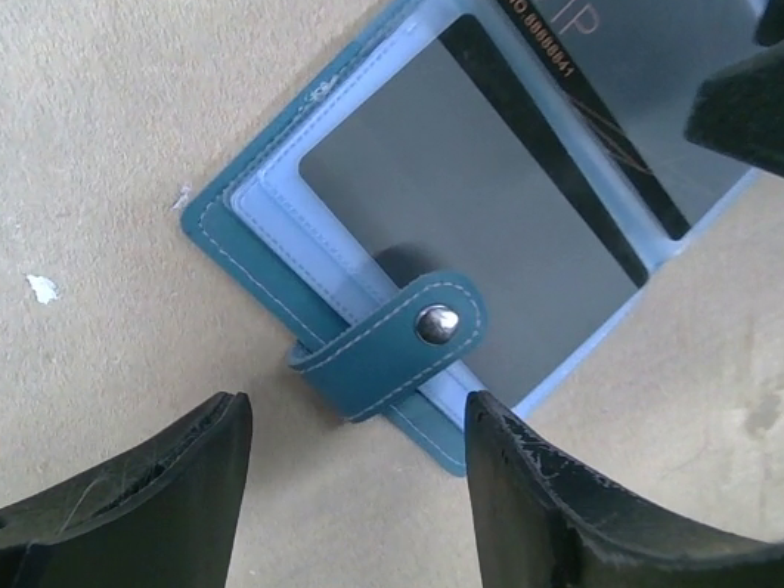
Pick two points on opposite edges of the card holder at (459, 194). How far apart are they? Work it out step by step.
True size ~ 9.8 cm
Opposite edges: (382, 12), (647, 275)
Size in pixels = sqrt((647 - 382)**2 + (275 - 12)**2) = 373 px
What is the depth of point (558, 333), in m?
0.17
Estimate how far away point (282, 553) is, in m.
0.17
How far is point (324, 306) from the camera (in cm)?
15.2
